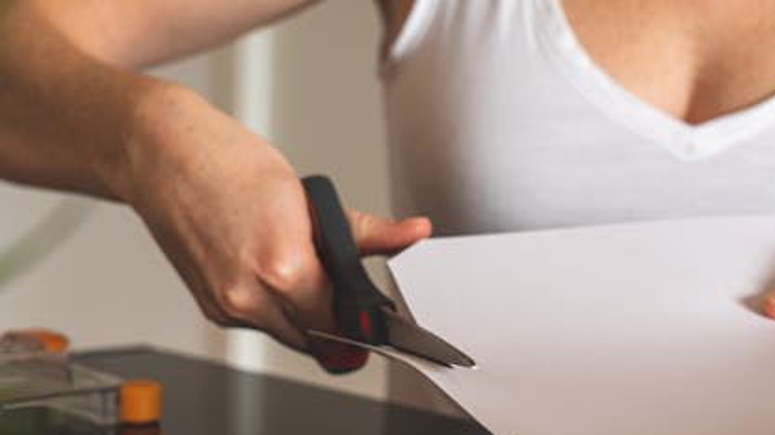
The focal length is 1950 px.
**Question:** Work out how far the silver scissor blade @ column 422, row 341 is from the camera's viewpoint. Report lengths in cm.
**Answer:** 104.8 cm.

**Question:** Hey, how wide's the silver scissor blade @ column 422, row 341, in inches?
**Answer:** 0.6 in.

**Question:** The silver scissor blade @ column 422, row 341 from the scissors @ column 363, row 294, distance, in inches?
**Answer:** 3.7 in.

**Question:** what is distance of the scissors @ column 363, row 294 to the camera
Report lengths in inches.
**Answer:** 44.5 in.

